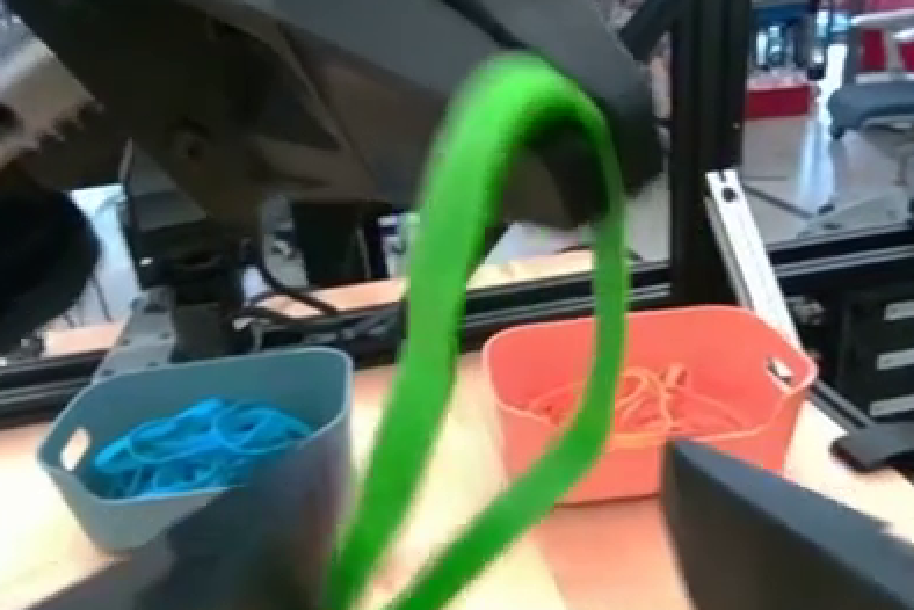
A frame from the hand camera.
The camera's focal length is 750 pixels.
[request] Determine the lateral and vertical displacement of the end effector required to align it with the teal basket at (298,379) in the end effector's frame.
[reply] In the tool frame, pointing the fingers straight at the teal basket at (298,379) calls for a shift of 91 mm left and 106 mm down.
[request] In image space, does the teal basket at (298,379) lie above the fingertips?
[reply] Yes.
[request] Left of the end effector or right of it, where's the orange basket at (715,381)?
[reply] Right, I think.
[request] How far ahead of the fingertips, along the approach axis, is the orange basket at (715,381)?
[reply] That'd be 294 mm.
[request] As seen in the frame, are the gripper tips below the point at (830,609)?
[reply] No.
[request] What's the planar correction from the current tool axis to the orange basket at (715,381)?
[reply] The gripper should go 145 mm right and 101 mm down.
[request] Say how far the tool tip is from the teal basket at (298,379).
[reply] 339 mm in a straight line.
